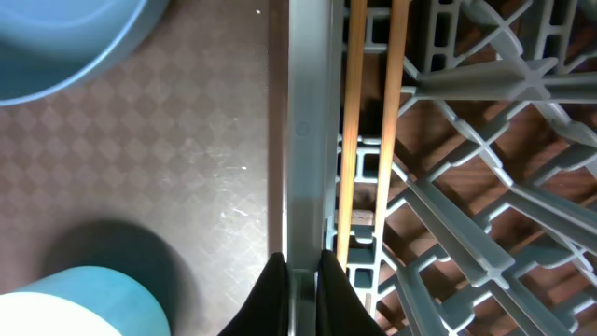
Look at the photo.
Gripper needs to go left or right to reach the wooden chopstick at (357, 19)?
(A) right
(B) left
(A)

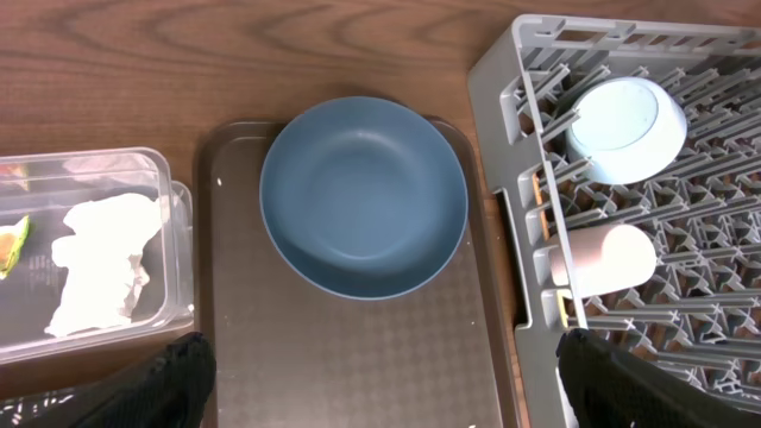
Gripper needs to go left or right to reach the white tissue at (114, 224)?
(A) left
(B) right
(A)

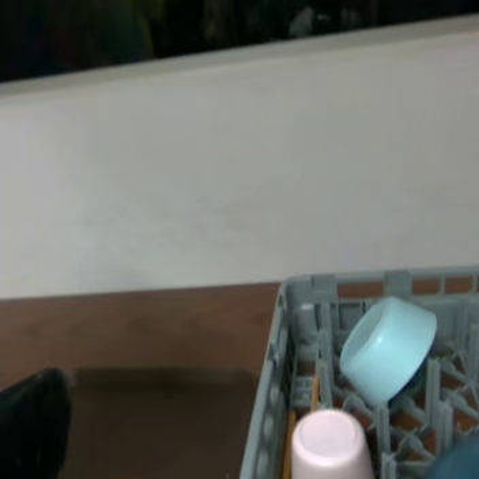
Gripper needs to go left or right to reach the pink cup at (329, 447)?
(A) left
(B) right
(B)

